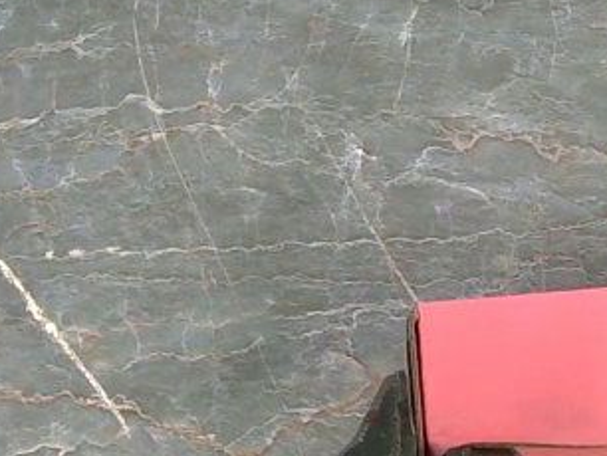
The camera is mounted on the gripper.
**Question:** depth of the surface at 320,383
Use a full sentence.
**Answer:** The surface at 320,383 has a depth from the camera of 7.5 in.

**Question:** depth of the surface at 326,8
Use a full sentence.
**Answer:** The surface at 326,8 has a depth from the camera of 9.0 in.

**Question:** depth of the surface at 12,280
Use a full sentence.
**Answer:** The surface at 12,280 has a depth from the camera of 8.6 in.

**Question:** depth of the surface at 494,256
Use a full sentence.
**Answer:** The surface at 494,256 has a depth from the camera of 7.6 in.

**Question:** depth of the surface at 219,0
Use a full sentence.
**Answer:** The surface at 219,0 has a depth from the camera of 9.3 in.

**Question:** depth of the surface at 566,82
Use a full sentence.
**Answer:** The surface at 566,82 has a depth from the camera of 8.1 in.

